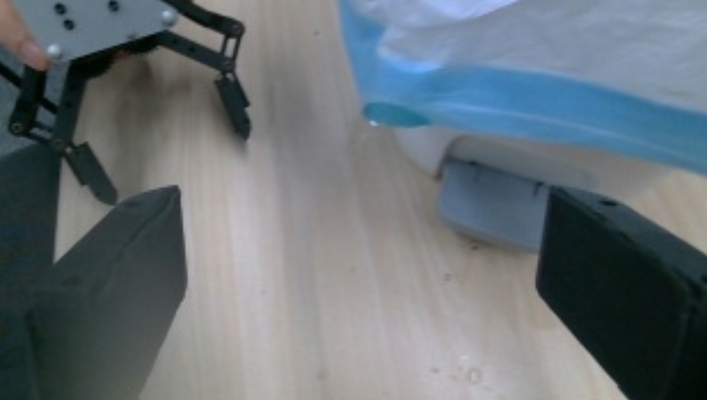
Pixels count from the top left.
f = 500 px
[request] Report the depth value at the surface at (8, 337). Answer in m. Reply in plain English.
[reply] The surface at (8, 337) has a depth from the camera of 0.058m.
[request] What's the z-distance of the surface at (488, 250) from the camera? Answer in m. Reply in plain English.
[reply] In this image, the depth of the surface at (488, 250) is roughly 0.300m.
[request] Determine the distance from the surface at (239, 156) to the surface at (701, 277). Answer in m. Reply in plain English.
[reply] A string stretched from the surface at (239, 156) to the surface at (701, 277) would measure 0.283m.
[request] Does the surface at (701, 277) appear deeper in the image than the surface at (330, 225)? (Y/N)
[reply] N
